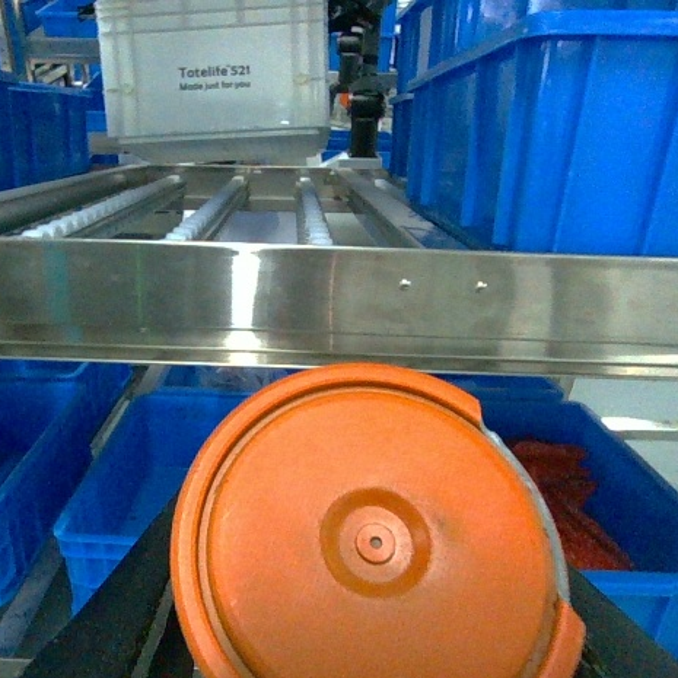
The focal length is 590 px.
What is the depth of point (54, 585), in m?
0.833
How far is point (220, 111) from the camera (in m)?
1.003
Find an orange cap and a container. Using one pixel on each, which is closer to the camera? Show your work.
Orange cap: pixel (363, 554), depth ≈ 6.5 cm
Container: pixel (234, 88), depth ≈ 98.6 cm
Compare the depths: 6.5 < 98.6
Closer: orange cap
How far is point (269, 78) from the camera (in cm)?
97.7
